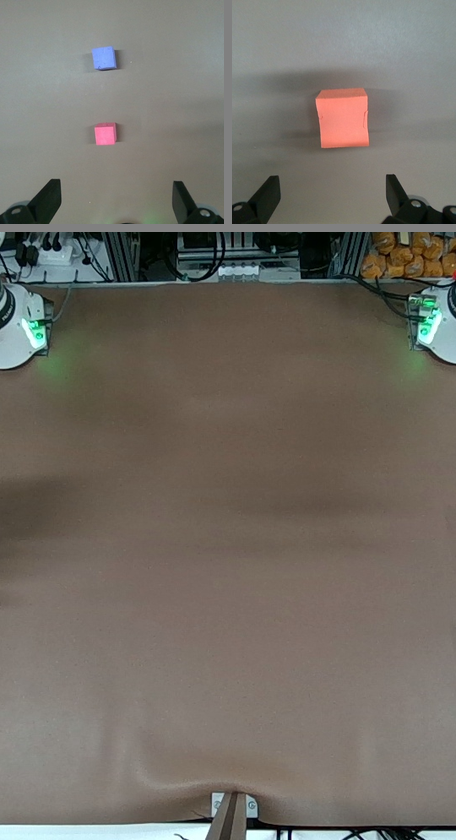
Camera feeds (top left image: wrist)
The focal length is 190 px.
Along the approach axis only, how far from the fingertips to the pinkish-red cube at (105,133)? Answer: 17.3 inches
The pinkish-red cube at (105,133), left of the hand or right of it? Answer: Left
